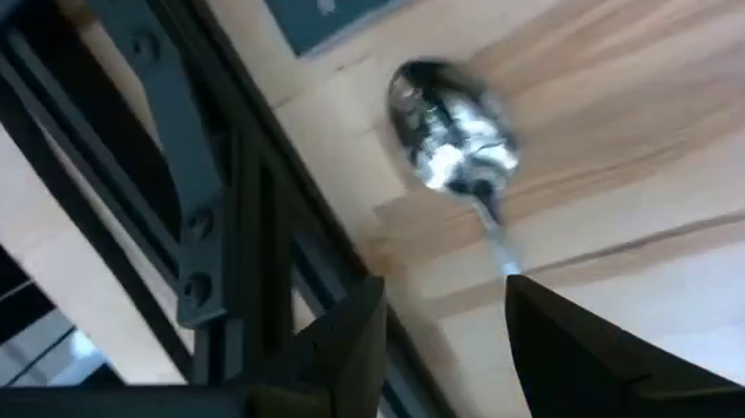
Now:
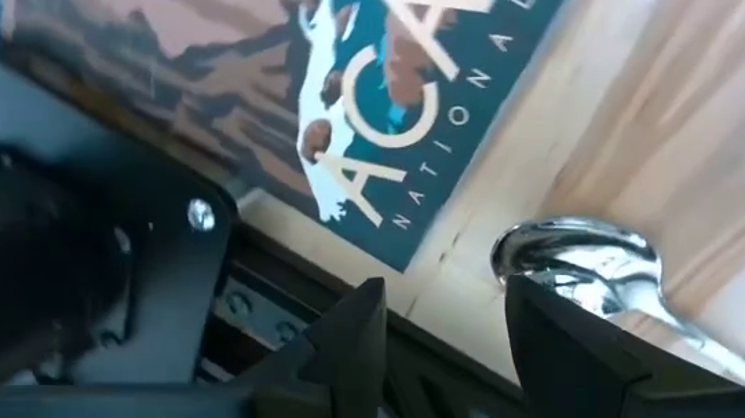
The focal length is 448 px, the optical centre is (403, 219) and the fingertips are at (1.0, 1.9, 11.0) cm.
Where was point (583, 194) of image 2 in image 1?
[502, 72]
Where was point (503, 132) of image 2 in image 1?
out of view
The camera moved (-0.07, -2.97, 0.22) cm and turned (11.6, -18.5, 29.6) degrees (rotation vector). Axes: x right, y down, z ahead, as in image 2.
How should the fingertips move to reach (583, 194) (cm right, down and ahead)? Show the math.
In image 1: (502, 72)
Lens distortion: small
Without the rotation = (502, 72) rotated by (-11.6, 18.5, -29.6) degrees = (582, 87)
Disparity in y = 87 - 194 = -107 px
Pixels from centre = 87 - 219 = -132 px
Depth = (focal length * move down - pixels from centre * move ahead) / disparity = (448 * (-2.97) - (-132) * 0.22) / (-107) = (-1330.56 - (-29.04)) / (-107) = -1301.52 / (-107) = 12.2 cm
Right of the camera = (x - centre x) * depth / focal length = (583 - 403) * 12.2 / 448 = 4.9 cm
Down from the camera = (y - centre y) * depth / focal length = (194 - 219) * 12.2 / 448 = -0.7 cm
From the fingertips = (right, down, depth) - fingertips = (4.9, -0.7, 12.2) - (1.0, 1.9, 11.0) = (3.9, -2.6, 1.2) cm
Between the fingers? no
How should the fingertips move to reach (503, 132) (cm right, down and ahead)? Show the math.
In image 1: out of view, so can't triangulate
Depth by eye ≈ 12.6 cm
Right of the camera = (x - centre x) * depth / focal length = (503 - 403) * 12.6 / 448 = 2.8 cm
Down from the camera = (y - centre y) * depth / focal length = (132 - 219) * 12.6 / 448 = -2.4 cm
From the fingertips = (right, down, depth) - fingertips = (2.8, -2.4, 12.6) - (1.0, 1.9, 11.0) = (1.8, -4.3, 1.6) cm
Between the fingers? no
